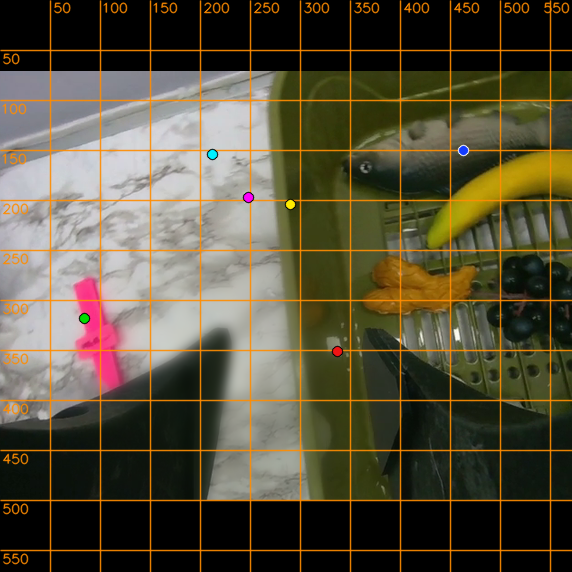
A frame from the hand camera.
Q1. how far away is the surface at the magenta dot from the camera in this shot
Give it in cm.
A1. 44.3

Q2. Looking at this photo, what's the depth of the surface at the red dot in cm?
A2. 30.0

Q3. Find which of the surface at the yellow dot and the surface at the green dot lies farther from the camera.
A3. surface at the green dot

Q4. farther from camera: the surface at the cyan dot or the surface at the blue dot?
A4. surface at the cyan dot

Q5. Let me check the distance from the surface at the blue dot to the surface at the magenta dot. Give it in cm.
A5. 22.7

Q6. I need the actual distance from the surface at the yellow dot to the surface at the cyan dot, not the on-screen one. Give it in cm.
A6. 25.7

